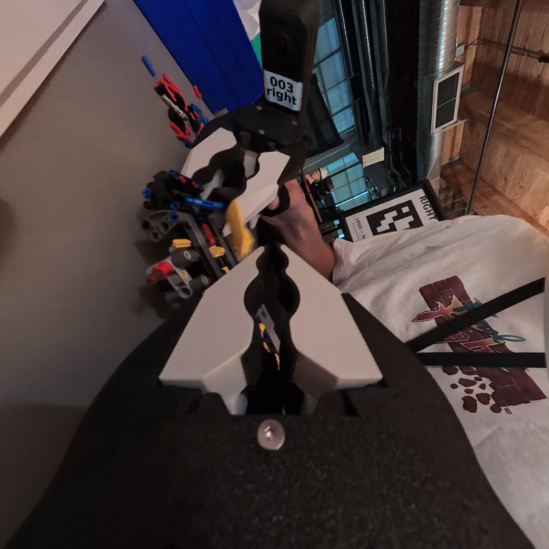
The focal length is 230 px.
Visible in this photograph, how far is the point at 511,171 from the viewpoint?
10.987 feet

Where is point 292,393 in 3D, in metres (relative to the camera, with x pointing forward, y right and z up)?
(0.213, 0.017, -0.110)

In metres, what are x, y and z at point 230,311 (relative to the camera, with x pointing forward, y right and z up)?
(0.087, -0.017, -0.014)

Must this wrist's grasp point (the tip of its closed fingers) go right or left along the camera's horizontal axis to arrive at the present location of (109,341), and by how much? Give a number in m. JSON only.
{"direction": "left", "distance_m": 0.080}

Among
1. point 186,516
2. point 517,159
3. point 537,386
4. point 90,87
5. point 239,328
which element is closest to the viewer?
point 186,516

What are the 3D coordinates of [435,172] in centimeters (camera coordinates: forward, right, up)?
(406.9, 283.6, 180.6)

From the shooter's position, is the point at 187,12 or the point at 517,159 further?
the point at 517,159

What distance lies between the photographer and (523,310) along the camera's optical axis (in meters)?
0.26

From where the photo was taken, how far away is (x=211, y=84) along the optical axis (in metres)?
0.35

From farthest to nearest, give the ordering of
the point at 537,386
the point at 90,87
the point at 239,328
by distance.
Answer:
the point at 537,386 > the point at 90,87 > the point at 239,328

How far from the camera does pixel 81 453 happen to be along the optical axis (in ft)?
0.16

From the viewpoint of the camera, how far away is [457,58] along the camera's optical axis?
10.715 ft

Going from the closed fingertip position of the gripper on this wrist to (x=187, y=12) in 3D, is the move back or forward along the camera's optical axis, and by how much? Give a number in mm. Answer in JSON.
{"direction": "forward", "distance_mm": 126}

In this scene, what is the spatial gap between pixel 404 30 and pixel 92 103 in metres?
5.72

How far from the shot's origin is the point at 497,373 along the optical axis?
245 mm

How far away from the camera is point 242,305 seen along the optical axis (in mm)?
89

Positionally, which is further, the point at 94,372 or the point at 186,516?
the point at 94,372

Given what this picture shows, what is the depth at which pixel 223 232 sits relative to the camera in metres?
0.16

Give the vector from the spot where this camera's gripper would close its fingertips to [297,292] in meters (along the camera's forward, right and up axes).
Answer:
(-0.056, 0.009, -0.022)

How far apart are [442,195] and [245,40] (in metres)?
5.91

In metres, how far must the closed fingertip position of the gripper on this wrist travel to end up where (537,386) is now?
0.29

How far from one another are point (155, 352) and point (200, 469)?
38 mm

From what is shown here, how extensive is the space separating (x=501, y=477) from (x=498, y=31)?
475.2cm

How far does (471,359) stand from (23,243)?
0.38 meters

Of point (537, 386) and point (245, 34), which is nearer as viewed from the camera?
point (537, 386)

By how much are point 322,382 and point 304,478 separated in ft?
0.08

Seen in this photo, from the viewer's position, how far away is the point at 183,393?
62 millimetres
